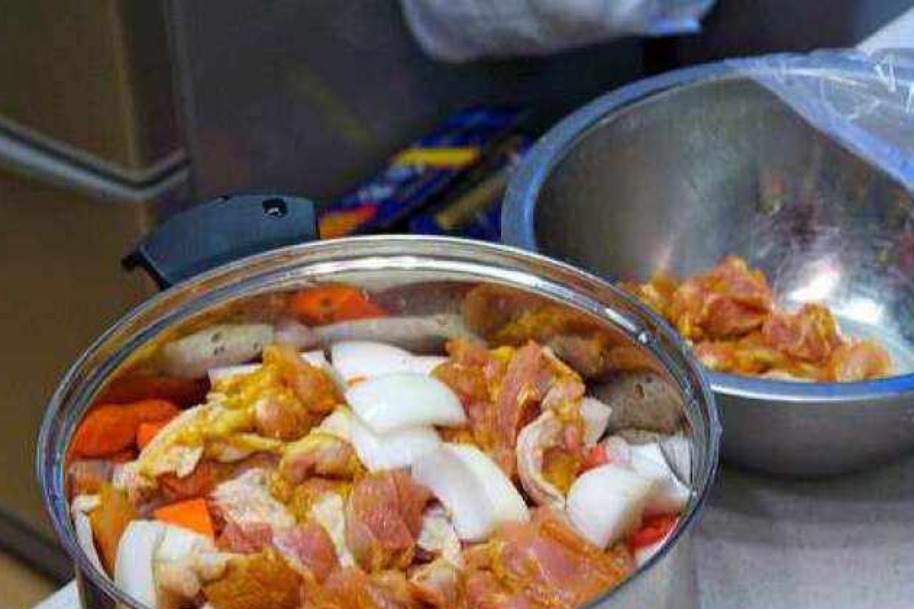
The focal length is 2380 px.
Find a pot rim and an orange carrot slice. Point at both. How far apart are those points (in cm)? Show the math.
Pot rim: pixel (319, 264), depth ≈ 90.2 cm
Orange carrot slice: pixel (332, 305), depth ≈ 91.6 cm
Difference in the image plane ≈ 1.5 cm
Depth difference = 91.6 - 90.2 = 1.4 cm
Distance = √(difference in the image plane² + depth difference²) = √(1.5² + 1.4²) = 2.1 cm
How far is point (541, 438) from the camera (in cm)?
87.4
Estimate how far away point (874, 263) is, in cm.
106.7
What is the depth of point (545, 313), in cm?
89.9
